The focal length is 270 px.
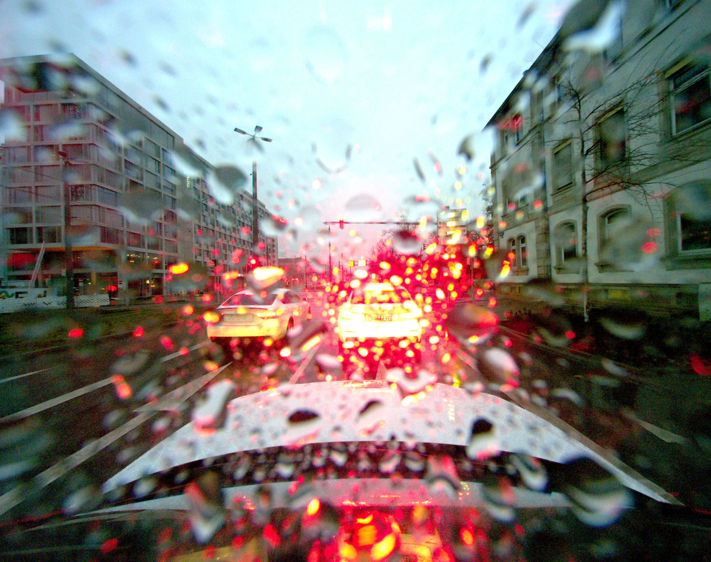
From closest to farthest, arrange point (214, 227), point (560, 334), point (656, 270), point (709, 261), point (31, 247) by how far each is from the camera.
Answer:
point (560, 334), point (709, 261), point (656, 270), point (31, 247), point (214, 227)

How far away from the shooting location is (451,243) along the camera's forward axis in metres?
16.9

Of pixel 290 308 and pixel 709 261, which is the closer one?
pixel 290 308

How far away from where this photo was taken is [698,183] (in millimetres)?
7568

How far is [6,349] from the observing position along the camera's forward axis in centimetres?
638

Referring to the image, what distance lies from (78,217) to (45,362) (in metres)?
51.1

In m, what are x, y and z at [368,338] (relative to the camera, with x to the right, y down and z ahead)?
(0.16, 1.15, 5.22)

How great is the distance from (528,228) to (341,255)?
56678mm

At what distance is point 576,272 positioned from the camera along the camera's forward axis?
12135 millimetres

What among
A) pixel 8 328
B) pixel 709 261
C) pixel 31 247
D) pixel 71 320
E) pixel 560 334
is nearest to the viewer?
pixel 560 334

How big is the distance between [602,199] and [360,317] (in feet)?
38.6

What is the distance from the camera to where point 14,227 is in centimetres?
4066

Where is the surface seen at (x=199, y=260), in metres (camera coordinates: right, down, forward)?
(-37.62, -4.46, 62.11)

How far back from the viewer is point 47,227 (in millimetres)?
40686

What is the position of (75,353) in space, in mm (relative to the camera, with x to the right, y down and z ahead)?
(-6714, 1730, 6265)

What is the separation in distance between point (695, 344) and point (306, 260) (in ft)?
156

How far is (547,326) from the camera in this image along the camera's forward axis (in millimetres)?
6517

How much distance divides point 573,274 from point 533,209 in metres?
4.35

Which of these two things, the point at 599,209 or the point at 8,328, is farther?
the point at 8,328

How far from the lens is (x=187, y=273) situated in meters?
59.5

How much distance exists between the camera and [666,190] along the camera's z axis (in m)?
8.37

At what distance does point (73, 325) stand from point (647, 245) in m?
22.2

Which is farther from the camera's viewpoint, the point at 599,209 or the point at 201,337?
the point at 599,209
